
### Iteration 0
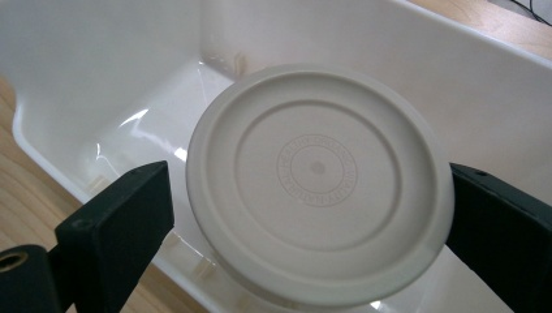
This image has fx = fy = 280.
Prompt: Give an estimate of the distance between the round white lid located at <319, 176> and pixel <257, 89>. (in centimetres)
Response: about 3.7 centimetres

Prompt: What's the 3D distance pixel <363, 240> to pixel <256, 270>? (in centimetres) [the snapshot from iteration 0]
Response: about 3.1 centimetres


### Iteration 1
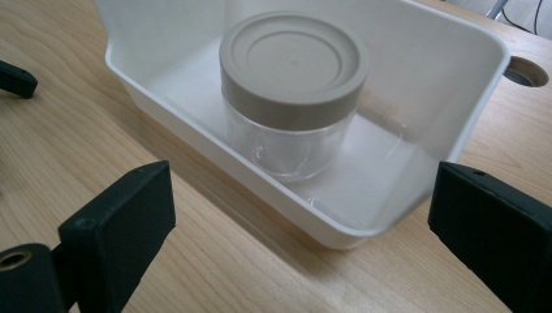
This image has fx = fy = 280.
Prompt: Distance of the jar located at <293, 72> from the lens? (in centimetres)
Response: about 14.8 centimetres

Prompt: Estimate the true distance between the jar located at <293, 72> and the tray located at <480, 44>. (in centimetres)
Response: about 11.8 centimetres

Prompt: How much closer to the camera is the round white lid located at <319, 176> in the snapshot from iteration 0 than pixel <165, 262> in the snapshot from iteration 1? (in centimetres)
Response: 8.4 centimetres

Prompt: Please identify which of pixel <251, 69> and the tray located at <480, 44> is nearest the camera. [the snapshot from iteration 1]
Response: pixel <251, 69>

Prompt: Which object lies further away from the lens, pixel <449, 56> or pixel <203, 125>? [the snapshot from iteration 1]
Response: pixel <203, 125>

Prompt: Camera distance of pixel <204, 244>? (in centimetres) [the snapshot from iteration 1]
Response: about 18.0 centimetres

